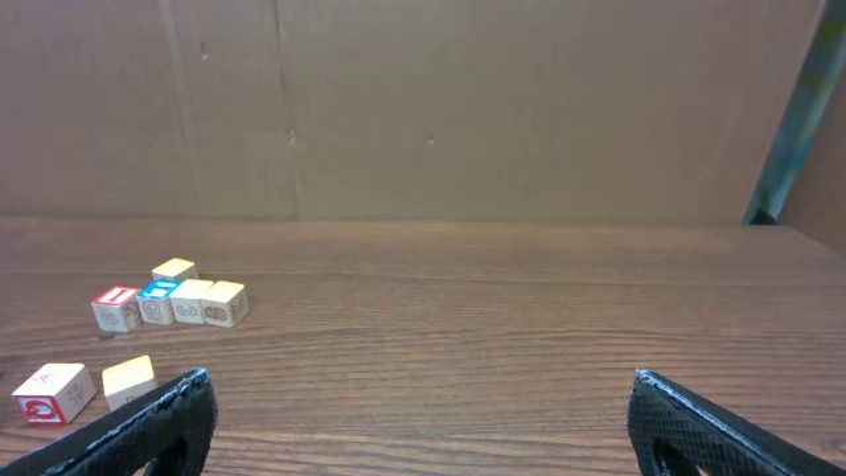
Operator: Is the gripper to the left or right of the cube at pixel (x=54, y=394) in the image?
Robot: right
Operator: Do your fingertips sit left of the whitish block at pixel (x=127, y=377)? (Y/N)
Robot: N
Operator: Is advancing the gripper 0.4 m enough to take its fingertips past the whitish block at pixel (x=127, y=377)? (Y/N)
Robot: Y
